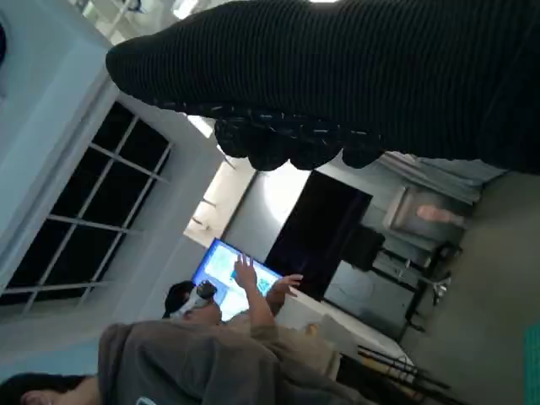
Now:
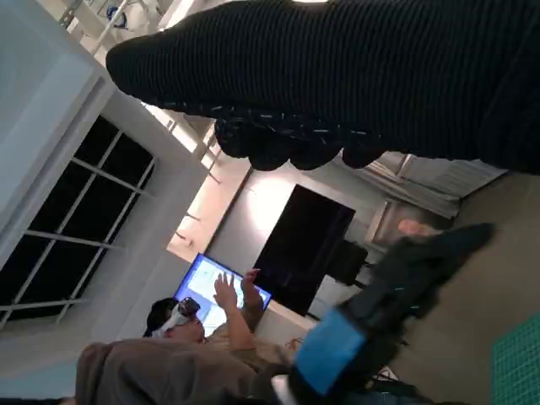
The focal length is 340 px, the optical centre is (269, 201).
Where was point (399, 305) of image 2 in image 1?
moved
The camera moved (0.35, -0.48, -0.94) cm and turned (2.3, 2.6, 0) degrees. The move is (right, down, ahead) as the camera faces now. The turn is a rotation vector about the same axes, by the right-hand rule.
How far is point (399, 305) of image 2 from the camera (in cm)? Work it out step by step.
Match in image 1: it moved, so can't triangulate
Depth ≈ 19.5 cm
